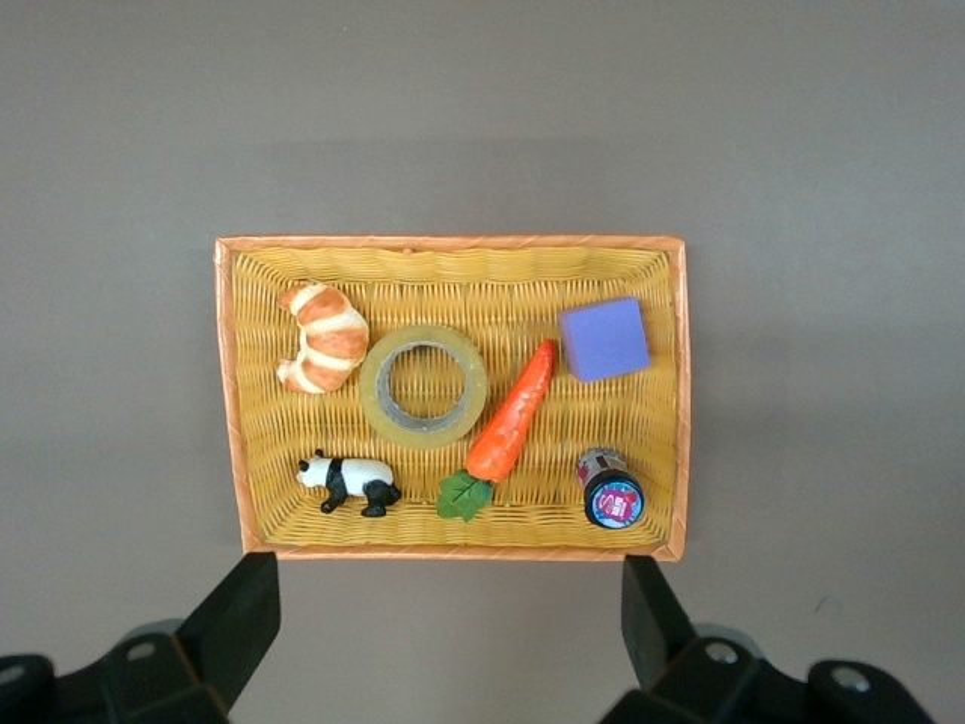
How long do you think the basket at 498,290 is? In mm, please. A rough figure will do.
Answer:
Roughly 396 mm
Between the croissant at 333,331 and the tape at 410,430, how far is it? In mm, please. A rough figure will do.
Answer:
Roughly 109 mm
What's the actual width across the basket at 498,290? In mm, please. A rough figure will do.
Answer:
Roughly 278 mm
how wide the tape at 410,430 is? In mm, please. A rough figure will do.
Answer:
Roughly 110 mm
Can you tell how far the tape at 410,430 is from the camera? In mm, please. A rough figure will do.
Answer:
Roughly 516 mm
